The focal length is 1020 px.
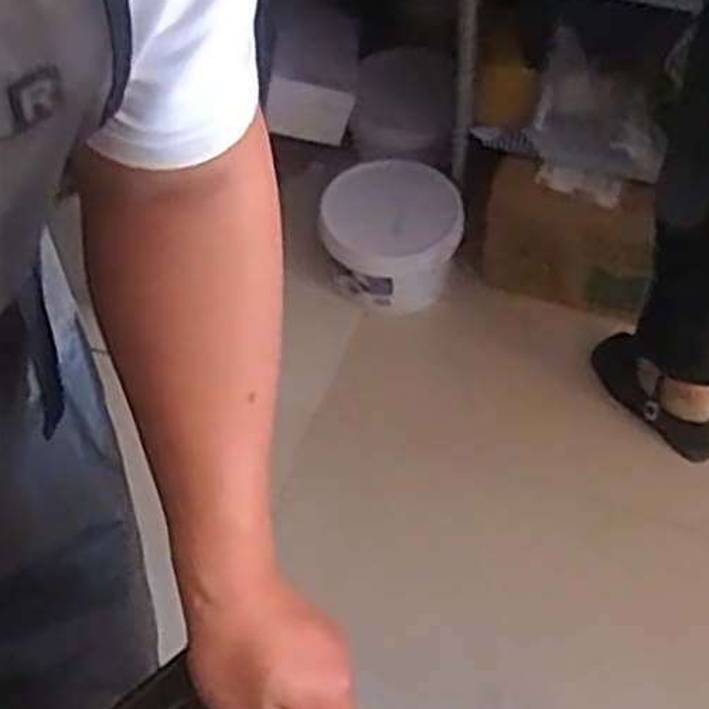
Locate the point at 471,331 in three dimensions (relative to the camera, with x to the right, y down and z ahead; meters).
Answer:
(0.192, -0.037, 1.665)

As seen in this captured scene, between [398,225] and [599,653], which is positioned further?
[398,225]

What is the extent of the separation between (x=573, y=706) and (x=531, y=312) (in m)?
0.604

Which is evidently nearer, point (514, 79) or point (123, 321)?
point (123, 321)

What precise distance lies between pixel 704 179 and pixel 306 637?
684 mm

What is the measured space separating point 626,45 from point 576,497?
680mm

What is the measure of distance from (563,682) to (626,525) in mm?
276

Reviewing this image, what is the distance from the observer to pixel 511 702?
138.0cm

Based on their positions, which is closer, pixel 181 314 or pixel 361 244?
pixel 181 314

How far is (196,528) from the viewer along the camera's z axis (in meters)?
0.525

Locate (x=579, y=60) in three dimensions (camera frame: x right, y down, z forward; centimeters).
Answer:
(33.1, -43.4, 148.7)

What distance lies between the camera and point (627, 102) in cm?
148.9

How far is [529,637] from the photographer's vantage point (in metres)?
1.448

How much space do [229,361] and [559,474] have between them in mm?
1163

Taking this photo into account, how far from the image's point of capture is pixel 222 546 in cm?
52.6

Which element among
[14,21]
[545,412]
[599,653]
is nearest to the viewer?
[14,21]

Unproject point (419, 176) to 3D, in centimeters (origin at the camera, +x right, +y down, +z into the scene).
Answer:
(10.8, -29.5, 167.4)

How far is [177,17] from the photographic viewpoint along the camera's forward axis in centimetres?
35.0

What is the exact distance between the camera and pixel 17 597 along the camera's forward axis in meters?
0.660

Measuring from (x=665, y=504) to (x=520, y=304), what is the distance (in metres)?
0.386

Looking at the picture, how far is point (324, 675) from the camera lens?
20.95 inches

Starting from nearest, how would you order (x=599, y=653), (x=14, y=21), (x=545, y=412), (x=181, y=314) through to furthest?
1. (x=14, y=21)
2. (x=181, y=314)
3. (x=599, y=653)
4. (x=545, y=412)

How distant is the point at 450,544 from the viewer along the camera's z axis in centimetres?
148.8
